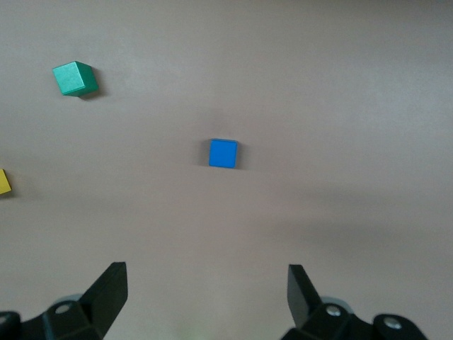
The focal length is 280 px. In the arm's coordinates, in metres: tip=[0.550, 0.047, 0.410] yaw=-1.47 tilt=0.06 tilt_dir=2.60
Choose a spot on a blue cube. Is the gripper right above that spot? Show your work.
Blue cube: pixel (223, 153)
Going straight down, the gripper lands at: (228, 166)
Gap right in the image ≈ -0.008 m
Gap up in the image ≈ 0.034 m
Image right, in the arm's axes = (cos(yaw), sin(yaw)) = (cos(-1.47), sin(-1.47)) = (0.101, -0.995)
Image up, in the arm's axes = (-sin(yaw), cos(yaw)) = (0.995, 0.101)
Move = gap right × image right + gap up × image up = -0.008 × (0.101, -0.995) + 0.034 × (0.995, 0.101) = (0.033, 0.011) m
Goal = tip + move = (0.550, 0.047) + (0.033, 0.011) = (0.583, 0.058) m
Length of the move = √(0.033² + 0.011²) = 0.035 m
Lined up (within 0.02 m)? 0.035 ≥ 0.02, so no
